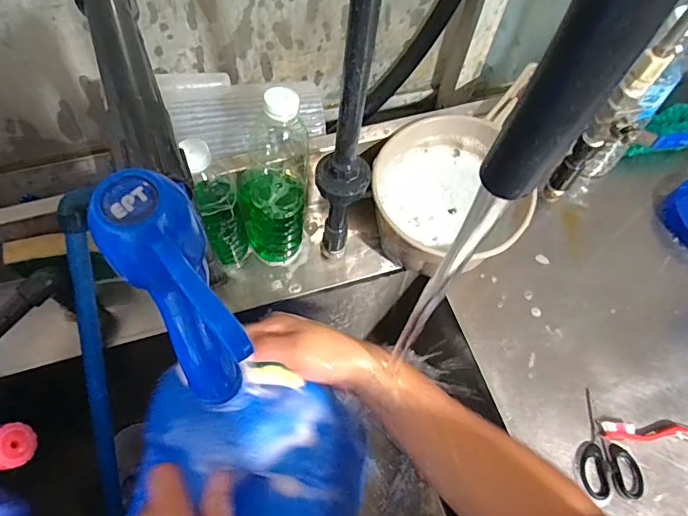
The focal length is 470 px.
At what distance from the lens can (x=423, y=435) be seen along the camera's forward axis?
0.37 m

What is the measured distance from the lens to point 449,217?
539 millimetres

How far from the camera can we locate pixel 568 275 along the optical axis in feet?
1.93

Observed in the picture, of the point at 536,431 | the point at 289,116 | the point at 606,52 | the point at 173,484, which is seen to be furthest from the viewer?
the point at 536,431

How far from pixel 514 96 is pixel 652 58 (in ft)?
0.43

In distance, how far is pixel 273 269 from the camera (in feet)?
1.85

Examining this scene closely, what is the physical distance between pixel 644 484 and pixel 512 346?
0.602 ft

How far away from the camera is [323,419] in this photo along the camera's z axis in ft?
1.22

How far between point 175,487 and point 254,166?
0.34m

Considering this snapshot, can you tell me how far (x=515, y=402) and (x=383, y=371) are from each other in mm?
209

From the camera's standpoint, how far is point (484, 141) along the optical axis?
0.55 m

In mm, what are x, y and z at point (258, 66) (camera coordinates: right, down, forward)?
(-104, -227, 579)

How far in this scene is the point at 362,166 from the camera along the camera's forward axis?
455mm

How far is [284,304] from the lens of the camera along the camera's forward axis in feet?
1.84

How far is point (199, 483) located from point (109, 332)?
302 millimetres

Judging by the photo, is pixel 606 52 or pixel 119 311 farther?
pixel 119 311

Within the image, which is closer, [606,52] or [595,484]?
[606,52]

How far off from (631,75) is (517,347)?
11.64 inches

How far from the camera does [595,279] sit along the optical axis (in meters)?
0.59

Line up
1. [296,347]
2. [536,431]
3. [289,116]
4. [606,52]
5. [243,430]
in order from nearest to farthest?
1. [606,52]
2. [243,430]
3. [296,347]
4. [289,116]
5. [536,431]

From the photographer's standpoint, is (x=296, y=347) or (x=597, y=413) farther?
(x=597, y=413)

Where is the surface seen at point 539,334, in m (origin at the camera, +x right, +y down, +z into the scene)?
(0.225, 0.090, 0.546)

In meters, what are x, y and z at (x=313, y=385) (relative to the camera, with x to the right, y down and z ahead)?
(-0.026, 0.106, 0.378)
